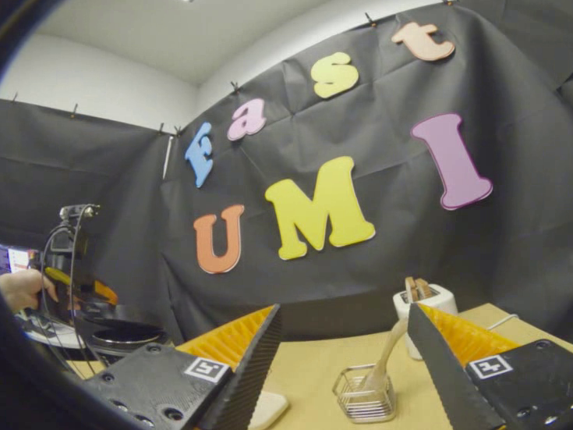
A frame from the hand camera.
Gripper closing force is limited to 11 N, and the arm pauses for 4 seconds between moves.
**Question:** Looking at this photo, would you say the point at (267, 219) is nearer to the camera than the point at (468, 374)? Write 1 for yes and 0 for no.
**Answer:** 0

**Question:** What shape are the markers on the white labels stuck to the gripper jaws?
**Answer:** Square

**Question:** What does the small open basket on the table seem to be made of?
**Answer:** It seems to be made of metal wire.

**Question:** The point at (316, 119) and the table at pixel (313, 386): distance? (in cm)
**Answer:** ~97.4 cm.

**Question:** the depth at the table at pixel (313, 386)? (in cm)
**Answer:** ~45.4 cm.

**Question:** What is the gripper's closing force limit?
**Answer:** 11 N

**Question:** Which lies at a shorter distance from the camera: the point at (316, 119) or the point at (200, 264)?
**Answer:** The point at (316, 119).

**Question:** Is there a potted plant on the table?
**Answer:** No, there isn't.

